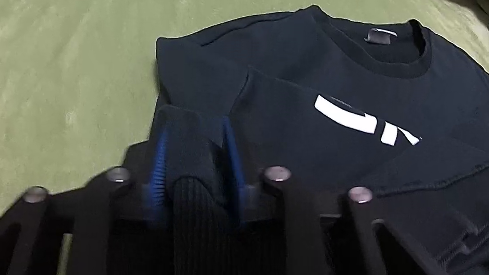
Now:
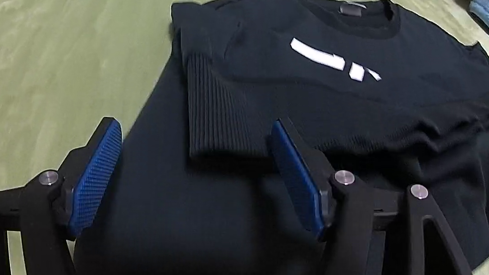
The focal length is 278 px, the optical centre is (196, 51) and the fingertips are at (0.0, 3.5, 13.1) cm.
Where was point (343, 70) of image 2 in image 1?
[375, 133]
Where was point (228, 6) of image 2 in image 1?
[233, 34]
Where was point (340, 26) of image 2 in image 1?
[368, 62]
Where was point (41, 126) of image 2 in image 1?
out of view
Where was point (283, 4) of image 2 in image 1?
[299, 30]
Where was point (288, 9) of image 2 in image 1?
[306, 38]
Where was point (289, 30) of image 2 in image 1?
[308, 72]
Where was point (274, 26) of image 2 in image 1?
[289, 64]
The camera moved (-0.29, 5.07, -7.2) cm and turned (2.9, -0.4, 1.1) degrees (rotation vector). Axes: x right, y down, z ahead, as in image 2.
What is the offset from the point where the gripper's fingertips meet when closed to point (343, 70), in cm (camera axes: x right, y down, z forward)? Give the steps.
Match in image 1: (375, 133)
Lens distortion: too large to triangulate
Depth ≈ 24.5 cm
Right of the camera ≈ 14.4 cm
Down from the camera ≈ 1.8 cm
From the fingertips = (right, down, depth) − fingertips = (14.4, 1.8, 24.5) − (0.0, 3.5, 13.1) = (14.4, -1.7, 11.4) cm
Would closing now pinch that exact spot? no
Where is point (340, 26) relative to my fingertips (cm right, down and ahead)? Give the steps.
Match in image 1: (368, 62)
Lens distortion: too large to triangulate
Depth ≈ 30.9 cm
Right of the camera ≈ 17.8 cm
Down from the camera ≈ -3.1 cm
From the fingertips = (right, down, depth) − fingertips = (17.8, -3.1, 30.9) − (0.0, 3.5, 13.1) = (17.8, -6.6, 17.8) cm
Would closing now pinch that exact spot? no
